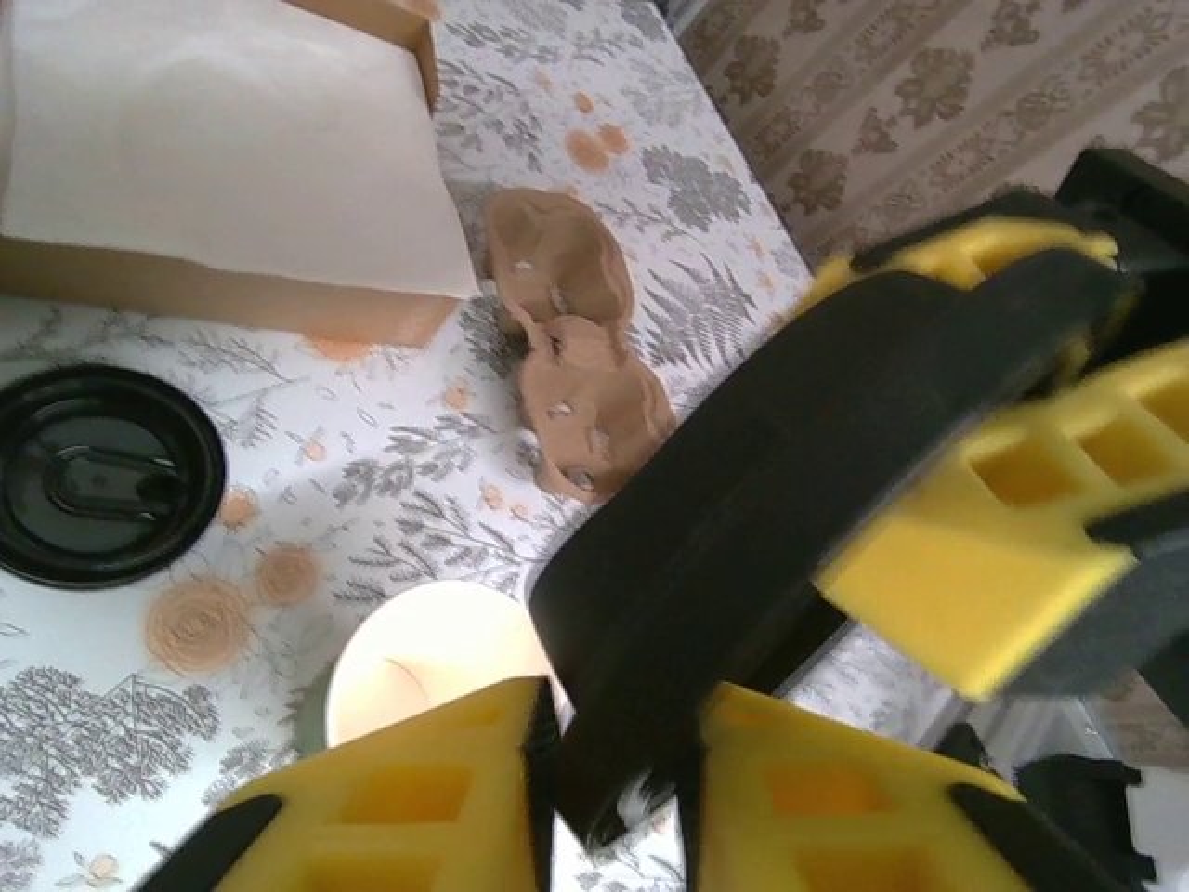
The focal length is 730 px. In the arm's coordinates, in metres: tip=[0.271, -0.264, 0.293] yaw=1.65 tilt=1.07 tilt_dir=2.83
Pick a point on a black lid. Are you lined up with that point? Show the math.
Black lid: pixel (114, 465)
Where the gripper would land, going straight down: (236, 798)
Error right in the picture ≈ -0.077 m
Error up in the picture ≈ 0.124 m
Picture right, in the arm's axes = (cos(yaw), sin(yaw)) = (cos(1.65), sin(1.65)) = (-0.079, 0.997)
Picture up, in the arm's axes = (-sin(yaw), cos(yaw)) = (-0.997, -0.079)
Move = error right * picture right + error up * picture up = -0.077 * (-0.079, 0.997) + 0.124 * (-0.997, -0.079) = (-0.118, -0.087) m
Target = tip + move = (0.271, -0.264) + (-0.118, -0.087) = (0.153, -0.351) m
Distance to move = sqrt((-0.118)^2 + (-0.087)^2) = 0.147 m
Lined up (within 0.02 m)? 0.147 >= 0.02, so no
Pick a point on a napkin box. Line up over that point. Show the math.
Napkin box: pixel (158, 283)
Where the gripper would land, going straight down: (236, 798)
Error right in the picture ≈ -0.083 m
Error up in the picture ≈ 0.206 m
Picture right, in the arm's axes = (cos(yaw), sin(yaw)) = (cos(1.65), sin(1.65)) = (-0.079, 0.997)
Picture up, in the arm's axes = (-sin(yaw), cos(yaw)) = (-0.997, -0.079)
Move = error right * picture right + error up * picture up = -0.083 * (-0.079, 0.997) + 0.206 * (-0.997, -0.079) = (-0.199, -0.099) m
Target = tip + move = (0.271, -0.264) + (-0.199, -0.099) = (0.072, -0.363) m
Distance to move = sqrt((-0.199)^2 + (-0.099)^2) = 0.222 m
Lined up to begin with (within 0.02 m)? 0.222 >= 0.02, so no
